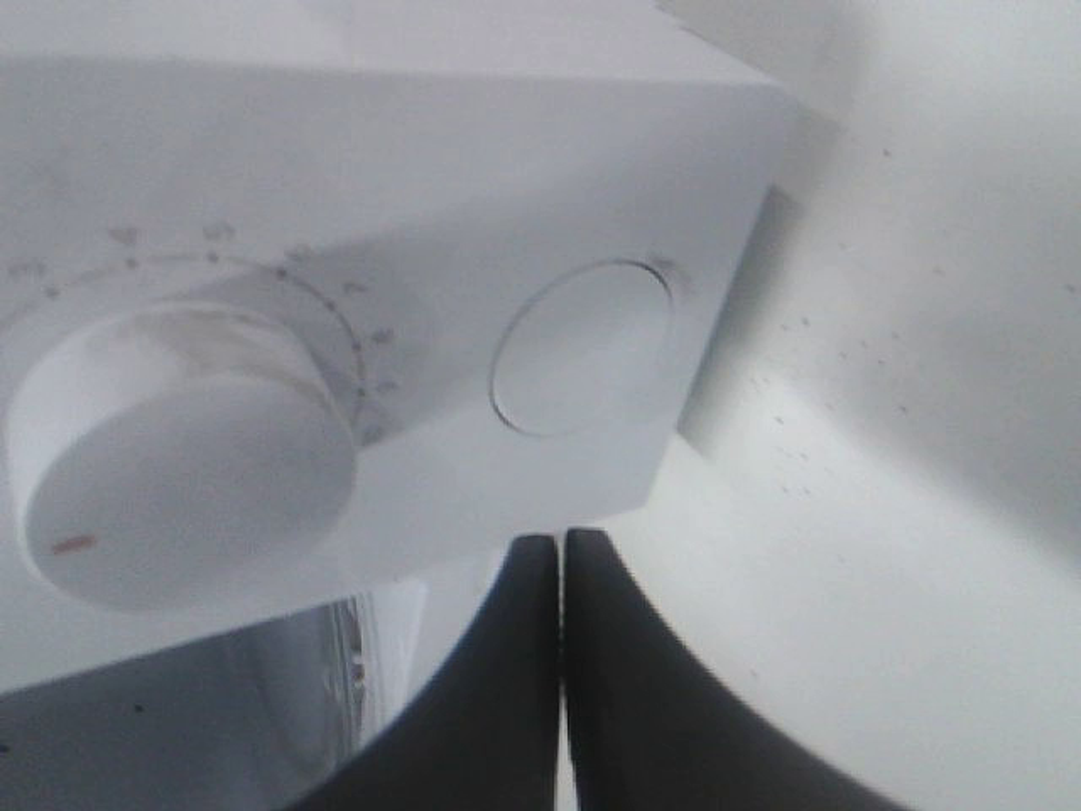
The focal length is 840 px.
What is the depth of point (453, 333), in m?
0.115
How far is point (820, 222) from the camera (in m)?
0.143
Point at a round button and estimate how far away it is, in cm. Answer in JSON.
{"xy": [580, 353], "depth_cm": 12.8}
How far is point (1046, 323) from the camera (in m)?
0.112
